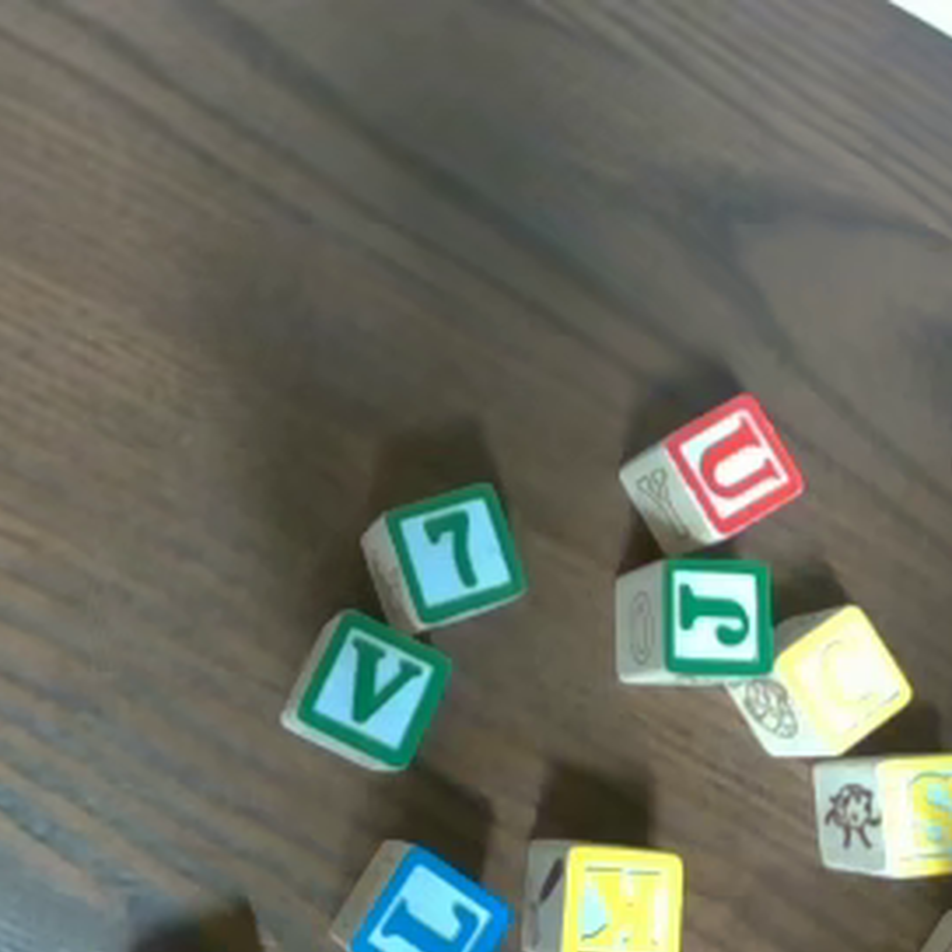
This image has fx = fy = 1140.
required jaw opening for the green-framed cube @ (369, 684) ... 3.2 cm
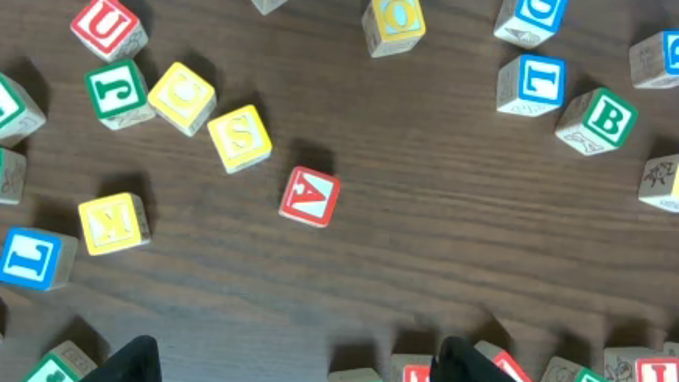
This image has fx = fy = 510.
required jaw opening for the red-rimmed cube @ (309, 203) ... 3.1 cm
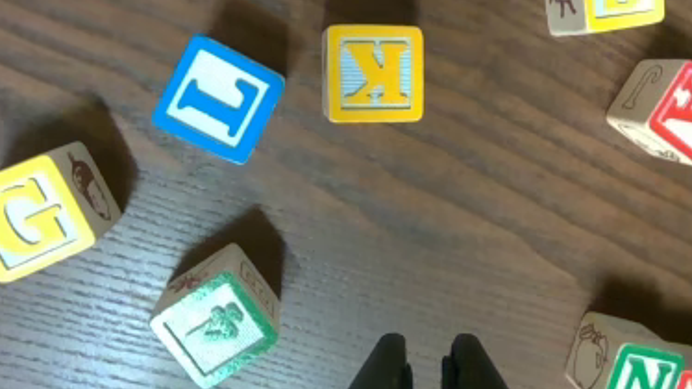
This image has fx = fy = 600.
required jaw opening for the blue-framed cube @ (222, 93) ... 3.0 cm
